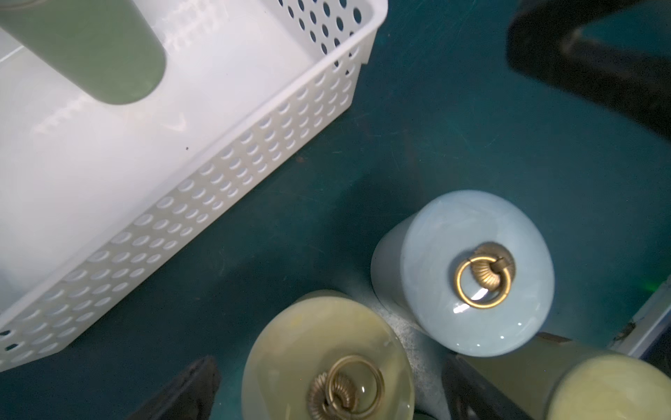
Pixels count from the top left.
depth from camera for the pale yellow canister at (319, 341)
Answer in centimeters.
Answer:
10
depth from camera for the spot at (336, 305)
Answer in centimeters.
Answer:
11
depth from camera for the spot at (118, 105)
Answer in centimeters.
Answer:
20
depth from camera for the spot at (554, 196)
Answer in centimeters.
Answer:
22
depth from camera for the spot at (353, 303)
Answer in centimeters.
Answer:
11
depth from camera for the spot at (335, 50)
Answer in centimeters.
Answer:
14
